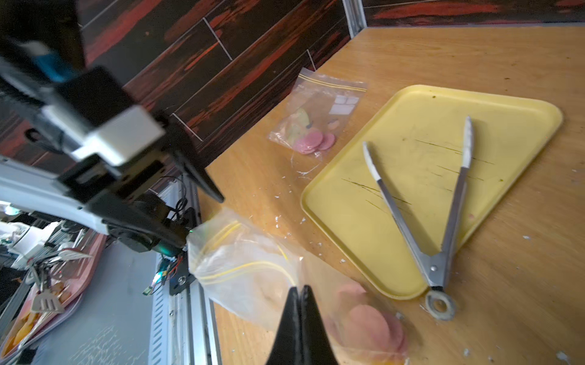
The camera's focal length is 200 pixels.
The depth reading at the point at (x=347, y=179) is 0.350 m.
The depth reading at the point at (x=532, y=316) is 0.174 m.
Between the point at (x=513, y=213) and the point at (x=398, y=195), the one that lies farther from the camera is the point at (x=398, y=195).
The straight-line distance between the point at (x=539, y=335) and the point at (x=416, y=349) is 0.095 m.
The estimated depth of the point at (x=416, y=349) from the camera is 0.197 m.
